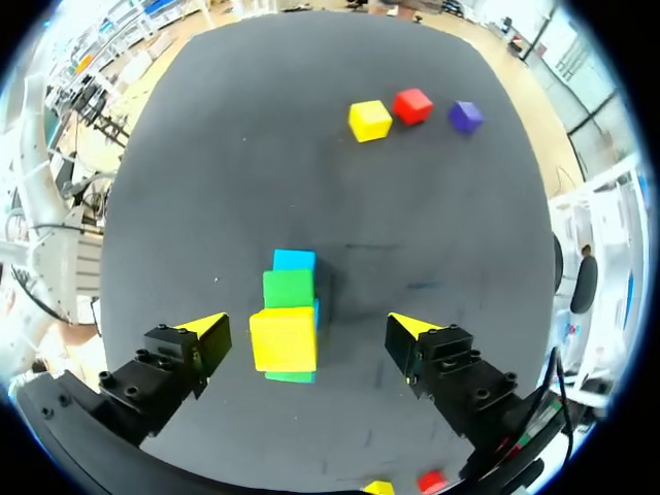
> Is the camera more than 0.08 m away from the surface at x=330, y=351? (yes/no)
yes
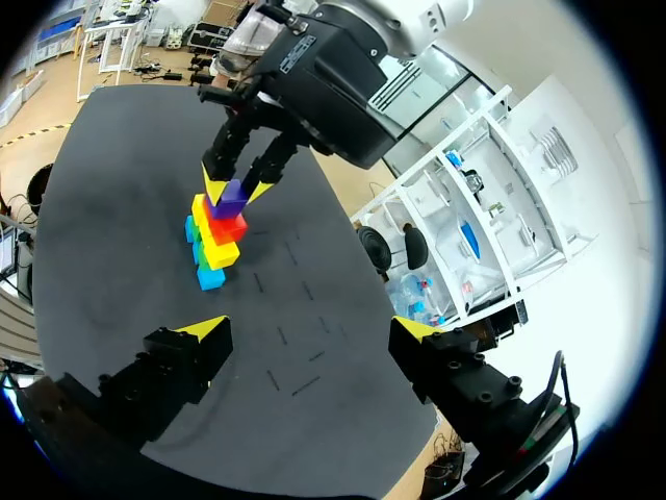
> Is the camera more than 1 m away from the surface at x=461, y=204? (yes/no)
yes
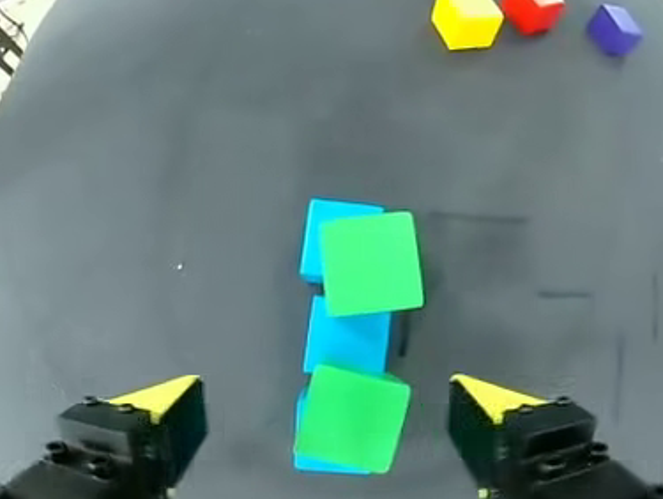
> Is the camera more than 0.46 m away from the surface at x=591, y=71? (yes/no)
no
